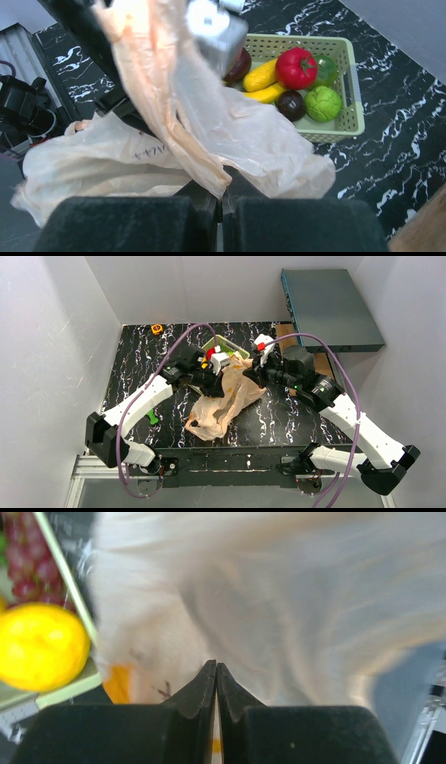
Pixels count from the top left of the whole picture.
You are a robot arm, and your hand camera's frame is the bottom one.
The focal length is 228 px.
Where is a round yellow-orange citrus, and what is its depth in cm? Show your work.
Position in the image: (39, 646)
Opposite edges: (44, 603), (44, 692)
Span in the image = 692 - 603 = 89 px
True span ≈ 7.5 cm
Depth = focal length × true span / span in the image = 228 × 7.5 / 89 = 19.2 cm
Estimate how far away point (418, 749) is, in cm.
59.7
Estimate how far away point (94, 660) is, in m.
0.218
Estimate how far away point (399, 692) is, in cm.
54.8
